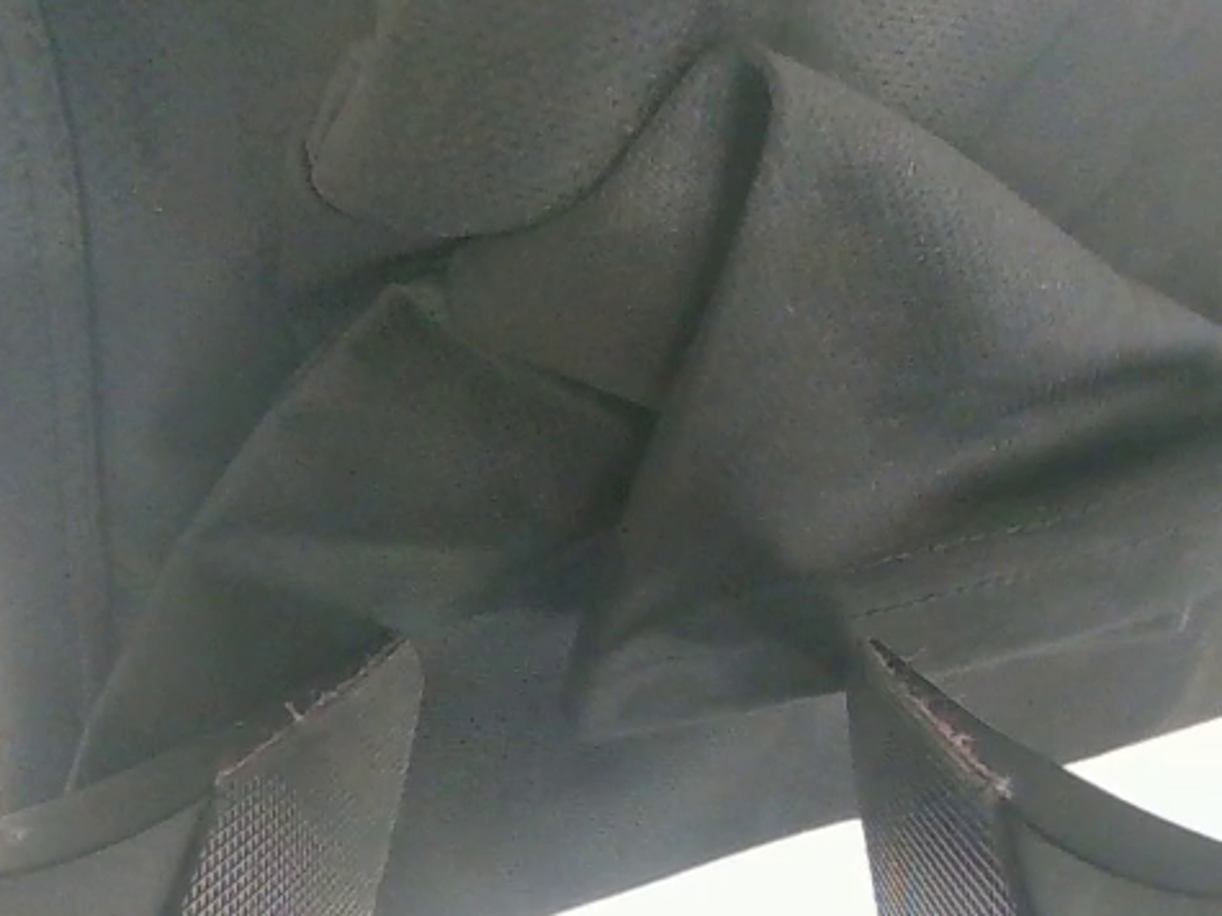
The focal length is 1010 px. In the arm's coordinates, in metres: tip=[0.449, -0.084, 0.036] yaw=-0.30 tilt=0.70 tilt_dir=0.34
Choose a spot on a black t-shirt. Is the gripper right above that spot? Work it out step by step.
Black t-shirt: at (870, 299)
Spot straight below the gripper: (610, 641)
Gap right in the picture ≈ 0.036 m
Gap up in the picture ≈ 0.050 m
Picture right, in the arm's axes = (cos(yaw), sin(yaw)) = (cos(-0.30), sin(-0.30)) = (0.955, -0.296)
Picture up, in the arm's axes = (-sin(yaw), cos(yaw)) = (0.296, 0.955)
Move = gap right × picture right + gap up × picture up = 0.036 × (0.955, -0.296) + 0.050 × (0.296, 0.955) = (0.049, 0.037) m
Target = tip + move = (0.449, -0.084) + (0.049, 0.037) = (0.498, -0.047) m
Length of the move = √(0.049² + 0.037²) = 0.061 m
Lined up (within 0.02 m)? 0.061 ≥ 0.02, so no
